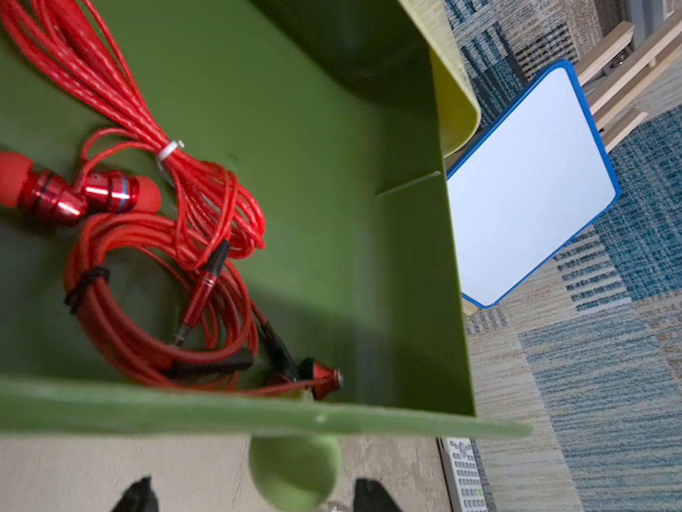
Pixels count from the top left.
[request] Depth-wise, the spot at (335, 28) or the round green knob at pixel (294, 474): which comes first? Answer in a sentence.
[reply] Comparing how far the spot at (335, 28) and the round green knob at pixel (294, 474) are from the camera, the nearer is the round green knob at pixel (294, 474).
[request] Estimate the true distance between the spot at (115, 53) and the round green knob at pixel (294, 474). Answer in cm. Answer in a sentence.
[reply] distance from the spot at (115, 53) to the round green knob at pixel (294, 474) is roughly 12.3 cm
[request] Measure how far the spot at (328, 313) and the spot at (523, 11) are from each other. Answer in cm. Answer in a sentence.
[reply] The estimated distance from the spot at (523, 11) to the spot at (328, 313) is 54.4 cm.
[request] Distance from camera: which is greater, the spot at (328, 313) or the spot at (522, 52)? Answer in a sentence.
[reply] Of the pair the spot at (328, 313) and the spot at (522, 52), the one farther out is the spot at (522, 52).
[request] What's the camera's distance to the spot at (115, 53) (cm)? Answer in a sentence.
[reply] The z-distance from the camera to the spot at (115, 53) is 11.4 cm.
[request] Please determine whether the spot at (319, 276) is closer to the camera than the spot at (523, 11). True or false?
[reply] True.
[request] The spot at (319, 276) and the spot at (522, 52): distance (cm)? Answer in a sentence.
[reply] The distance of the spot at (319, 276) from the spot at (522, 52) is about 58.4 cm.
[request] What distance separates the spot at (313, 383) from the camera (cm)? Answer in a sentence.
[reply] The spot at (313, 383) sits 14.4 cm from the camera.
